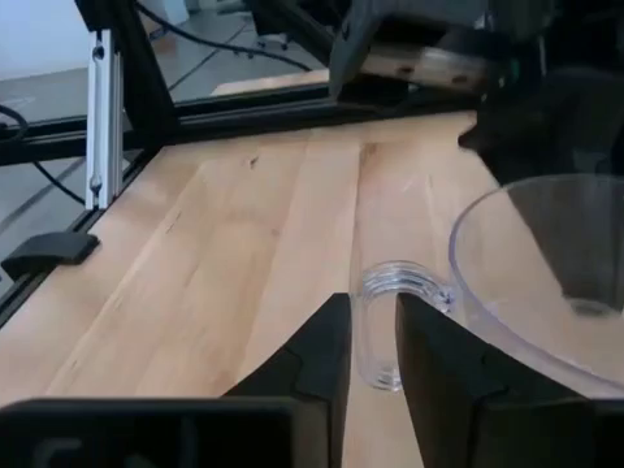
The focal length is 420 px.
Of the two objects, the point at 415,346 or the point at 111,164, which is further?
the point at 111,164

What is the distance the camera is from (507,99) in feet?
0.462

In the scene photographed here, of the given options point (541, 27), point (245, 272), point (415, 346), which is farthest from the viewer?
point (245, 272)

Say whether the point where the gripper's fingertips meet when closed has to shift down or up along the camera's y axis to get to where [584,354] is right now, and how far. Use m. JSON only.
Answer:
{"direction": "down", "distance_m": 0.028}

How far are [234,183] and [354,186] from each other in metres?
0.096

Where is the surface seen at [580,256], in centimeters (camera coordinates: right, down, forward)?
(10.7, 0.9, 16.0)

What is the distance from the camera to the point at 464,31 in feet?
0.426

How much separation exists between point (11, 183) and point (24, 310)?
9.40 inches

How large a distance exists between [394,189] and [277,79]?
261 millimetres

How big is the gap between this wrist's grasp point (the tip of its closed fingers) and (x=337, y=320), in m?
0.025

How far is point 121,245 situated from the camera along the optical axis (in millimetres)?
287

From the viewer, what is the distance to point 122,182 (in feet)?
1.199

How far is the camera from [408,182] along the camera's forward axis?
0.283m

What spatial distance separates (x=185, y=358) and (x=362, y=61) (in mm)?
149

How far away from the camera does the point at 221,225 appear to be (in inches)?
11.11

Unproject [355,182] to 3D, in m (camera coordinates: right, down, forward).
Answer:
(0.031, -0.036, 0.296)

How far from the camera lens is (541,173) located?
150 mm

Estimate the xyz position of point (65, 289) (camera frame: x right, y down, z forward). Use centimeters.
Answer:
(-14.6, 3.3, 25.8)

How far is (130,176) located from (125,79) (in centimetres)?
8.7

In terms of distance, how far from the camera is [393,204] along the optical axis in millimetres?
264

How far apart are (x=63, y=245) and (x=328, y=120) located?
23.0 centimetres

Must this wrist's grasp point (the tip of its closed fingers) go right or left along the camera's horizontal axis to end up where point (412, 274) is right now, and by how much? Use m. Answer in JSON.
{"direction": "right", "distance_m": 0.033}

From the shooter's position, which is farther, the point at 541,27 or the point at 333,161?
the point at 333,161

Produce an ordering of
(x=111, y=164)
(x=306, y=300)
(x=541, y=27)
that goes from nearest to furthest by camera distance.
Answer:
(x=541, y=27) → (x=306, y=300) → (x=111, y=164)

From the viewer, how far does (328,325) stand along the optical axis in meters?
0.084

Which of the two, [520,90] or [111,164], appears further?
[111,164]

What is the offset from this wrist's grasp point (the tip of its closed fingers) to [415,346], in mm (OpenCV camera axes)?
(3, 3, -24)
